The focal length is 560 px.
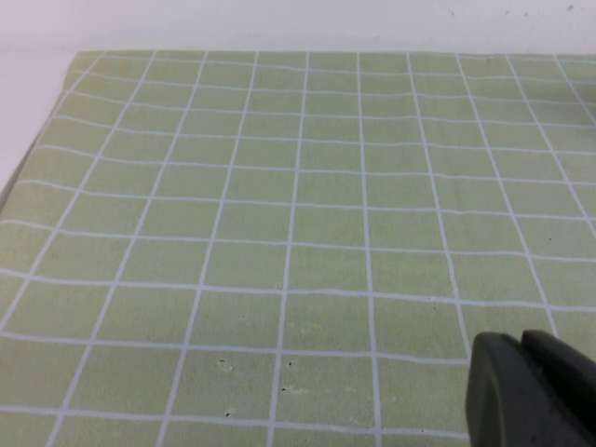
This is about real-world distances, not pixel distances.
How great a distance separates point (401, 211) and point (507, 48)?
29.9 cm

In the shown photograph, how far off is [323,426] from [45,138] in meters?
0.308

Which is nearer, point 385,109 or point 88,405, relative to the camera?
point 88,405

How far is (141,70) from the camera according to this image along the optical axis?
20.31 inches

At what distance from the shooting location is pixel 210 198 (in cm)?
37.7

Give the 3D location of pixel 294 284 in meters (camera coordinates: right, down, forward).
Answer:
(0.000, 0.030, 0.319)

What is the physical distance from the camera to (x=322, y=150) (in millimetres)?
425

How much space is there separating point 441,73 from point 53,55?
364 mm

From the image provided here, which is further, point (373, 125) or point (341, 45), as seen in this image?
point (341, 45)

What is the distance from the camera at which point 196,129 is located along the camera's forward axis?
1.449 ft

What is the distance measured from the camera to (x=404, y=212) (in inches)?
14.58

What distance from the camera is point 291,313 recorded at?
11.92 inches

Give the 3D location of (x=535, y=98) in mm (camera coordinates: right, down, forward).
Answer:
(210, -116, 494)

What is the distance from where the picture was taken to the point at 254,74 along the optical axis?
1.691 feet

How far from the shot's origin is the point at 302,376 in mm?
273

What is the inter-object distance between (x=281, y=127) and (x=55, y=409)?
10.65 inches

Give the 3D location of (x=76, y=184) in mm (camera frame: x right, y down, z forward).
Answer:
(-148, -31, 385)

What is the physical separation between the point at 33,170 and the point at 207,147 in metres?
0.121

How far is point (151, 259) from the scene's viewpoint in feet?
1.089

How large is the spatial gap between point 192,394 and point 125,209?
0.491 ft

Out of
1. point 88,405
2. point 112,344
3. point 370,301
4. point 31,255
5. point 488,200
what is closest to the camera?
point 88,405

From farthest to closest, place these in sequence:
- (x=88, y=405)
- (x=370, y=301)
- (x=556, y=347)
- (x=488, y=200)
1. (x=488, y=200)
2. (x=370, y=301)
3. (x=88, y=405)
4. (x=556, y=347)

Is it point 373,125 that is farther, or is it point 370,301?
point 373,125
